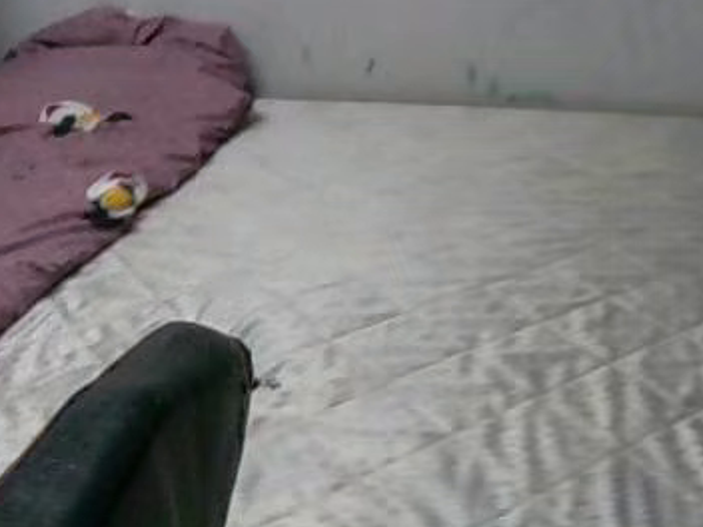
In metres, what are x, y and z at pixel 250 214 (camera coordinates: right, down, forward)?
(-0.131, -0.064, 1.109)

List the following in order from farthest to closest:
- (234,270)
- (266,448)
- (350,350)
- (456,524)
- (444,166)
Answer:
(444,166) → (234,270) → (350,350) → (266,448) → (456,524)

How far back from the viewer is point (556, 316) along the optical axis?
83.7 centimetres

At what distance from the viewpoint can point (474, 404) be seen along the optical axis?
2.351 ft

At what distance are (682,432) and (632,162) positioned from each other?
25.08 inches

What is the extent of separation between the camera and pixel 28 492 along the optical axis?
0.066 meters

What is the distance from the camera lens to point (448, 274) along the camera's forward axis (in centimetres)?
93.0

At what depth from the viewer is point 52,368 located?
2.687 ft

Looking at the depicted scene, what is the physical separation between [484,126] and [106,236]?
0.649 metres

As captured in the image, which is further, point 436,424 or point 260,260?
point 260,260

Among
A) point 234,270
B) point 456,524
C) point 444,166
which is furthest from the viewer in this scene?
point 444,166

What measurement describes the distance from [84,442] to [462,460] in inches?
23.92

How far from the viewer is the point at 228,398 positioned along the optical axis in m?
0.096

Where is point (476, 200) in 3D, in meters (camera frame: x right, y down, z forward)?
(0.171, -0.086, 1.111)

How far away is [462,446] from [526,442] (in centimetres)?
5.4

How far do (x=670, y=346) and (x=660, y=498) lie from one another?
0.720ft

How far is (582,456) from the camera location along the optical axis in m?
0.644

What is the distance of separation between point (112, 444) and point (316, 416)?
0.656 metres

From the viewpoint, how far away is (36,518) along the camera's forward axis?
6.3 centimetres

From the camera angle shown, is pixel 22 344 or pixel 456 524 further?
pixel 22 344

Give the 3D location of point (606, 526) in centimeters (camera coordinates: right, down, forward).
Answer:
(18.7, 19.4, 57.6)

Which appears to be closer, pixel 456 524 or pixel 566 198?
pixel 456 524

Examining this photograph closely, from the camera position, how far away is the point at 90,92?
1.405 meters
